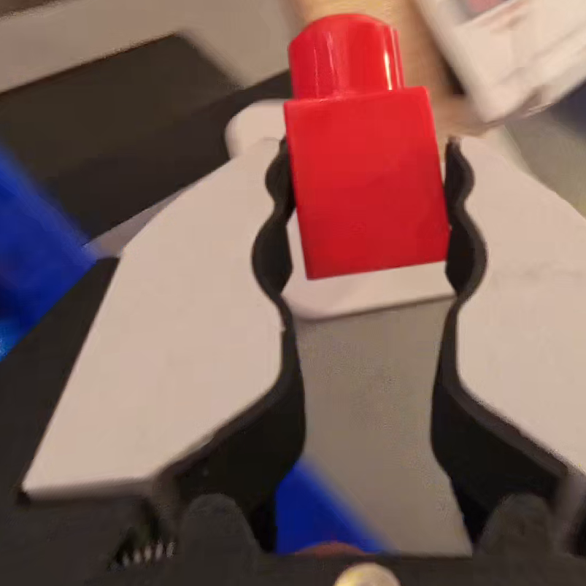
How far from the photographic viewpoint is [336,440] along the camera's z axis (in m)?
0.312

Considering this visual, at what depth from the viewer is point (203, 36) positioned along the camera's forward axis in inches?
17.39

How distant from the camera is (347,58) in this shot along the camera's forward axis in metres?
0.121

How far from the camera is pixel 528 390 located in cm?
7.1

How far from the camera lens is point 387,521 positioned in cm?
29.9

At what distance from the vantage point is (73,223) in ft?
1.118

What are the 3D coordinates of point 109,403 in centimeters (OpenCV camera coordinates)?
(-2.1, 1.2, 7.6)

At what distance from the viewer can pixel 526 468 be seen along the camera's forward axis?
0.066m

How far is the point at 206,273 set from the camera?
92mm

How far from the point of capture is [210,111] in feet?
1.325
